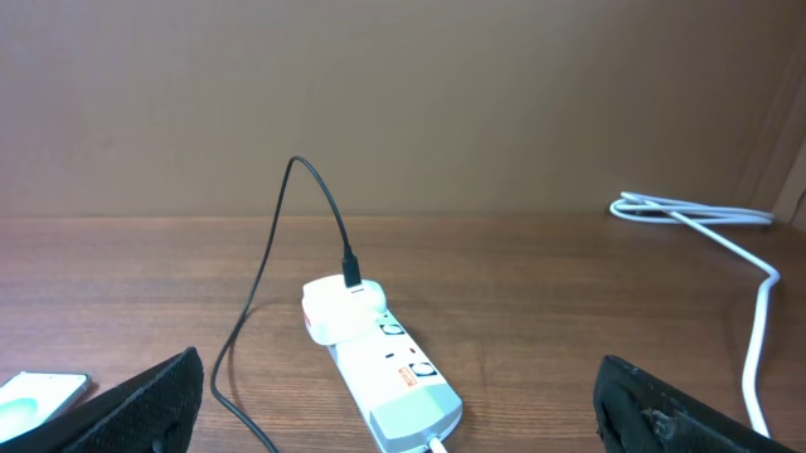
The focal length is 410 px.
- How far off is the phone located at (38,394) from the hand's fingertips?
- It measures 37.5cm.
